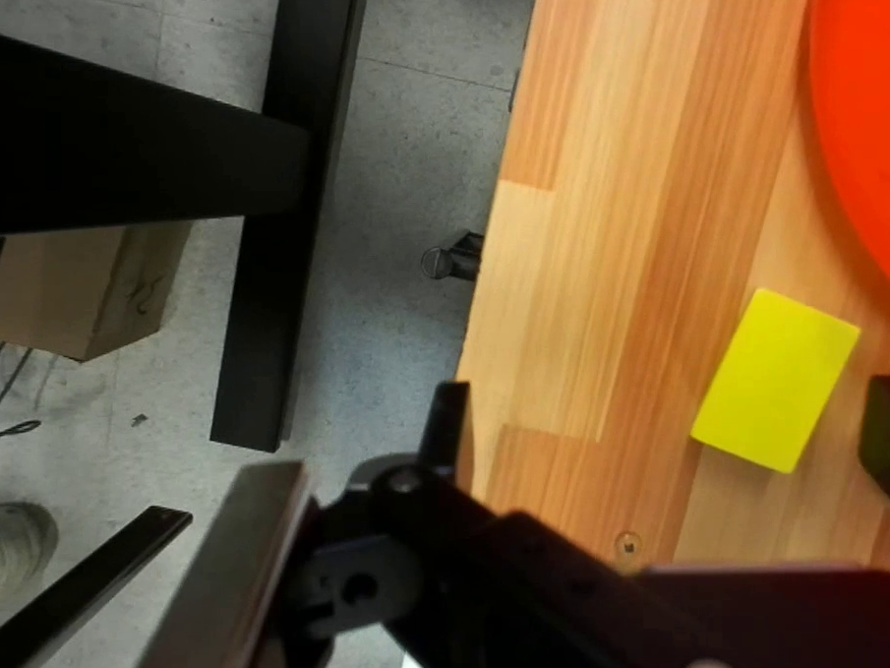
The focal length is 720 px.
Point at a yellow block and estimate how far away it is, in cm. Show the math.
Pixel: (777, 381)
Opposite edges: (739, 457), (809, 307)
Span in the image = sqrt((809 - 739)^2 + (457 - 307)^2) = 166 px
True span: about 4.1 cm
Distance from the camera = focal length * true span / span in the image = 720 * 4.1 / 166 = 17.8 cm
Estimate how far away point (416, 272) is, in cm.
77.9
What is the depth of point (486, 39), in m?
0.738
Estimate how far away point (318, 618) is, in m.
0.102
